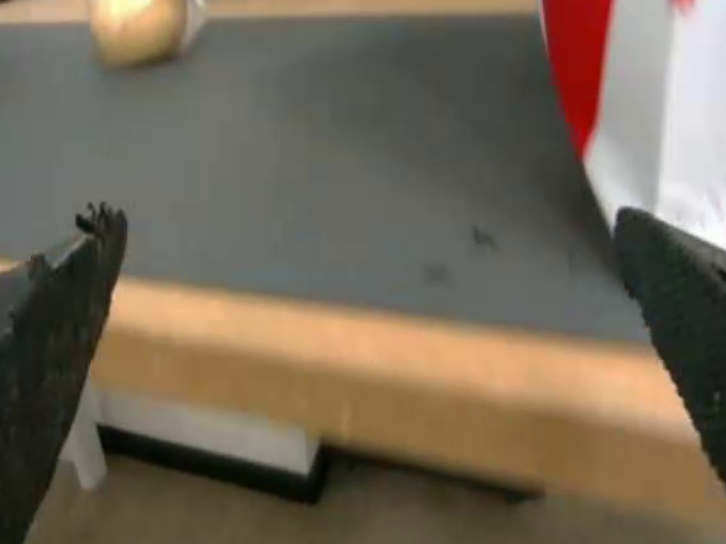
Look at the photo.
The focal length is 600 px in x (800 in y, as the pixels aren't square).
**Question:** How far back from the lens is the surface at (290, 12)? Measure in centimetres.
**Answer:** 62.4 centimetres, roughly.

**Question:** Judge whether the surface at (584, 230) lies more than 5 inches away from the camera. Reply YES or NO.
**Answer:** YES

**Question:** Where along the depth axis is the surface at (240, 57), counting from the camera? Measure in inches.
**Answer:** About 19.9 inches.

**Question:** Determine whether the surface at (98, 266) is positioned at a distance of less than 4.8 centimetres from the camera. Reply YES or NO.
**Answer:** NO

